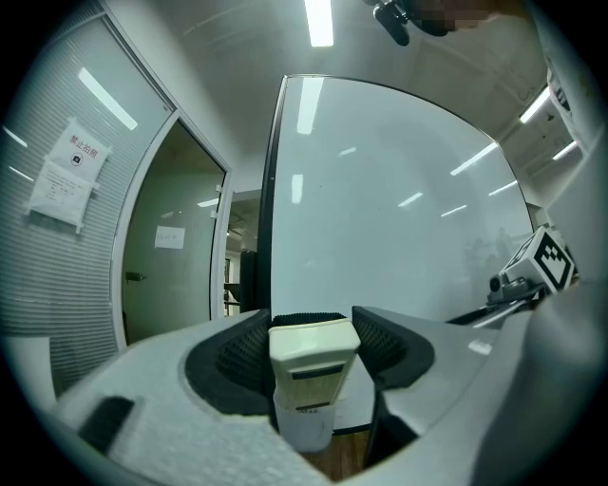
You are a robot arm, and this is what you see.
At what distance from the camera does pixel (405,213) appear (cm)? 20.8 centimeters
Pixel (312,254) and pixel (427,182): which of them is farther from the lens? Pixel (427,182)
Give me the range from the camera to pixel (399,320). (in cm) 6.1 centimeters
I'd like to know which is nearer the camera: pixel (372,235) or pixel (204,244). Pixel (372,235)
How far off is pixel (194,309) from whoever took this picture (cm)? 112.8 centimeters
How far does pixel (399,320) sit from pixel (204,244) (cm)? 168.4 centimeters
